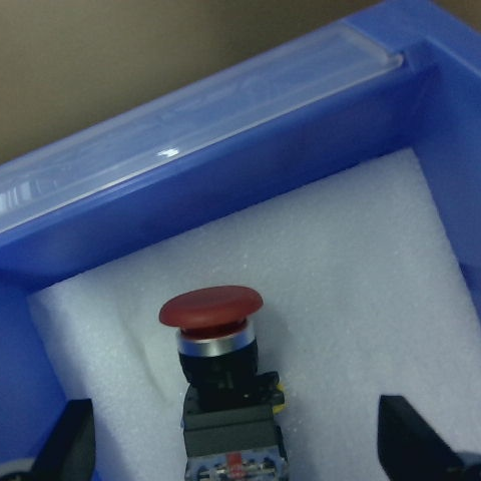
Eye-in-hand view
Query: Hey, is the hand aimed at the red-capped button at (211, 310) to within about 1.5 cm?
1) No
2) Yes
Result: 1
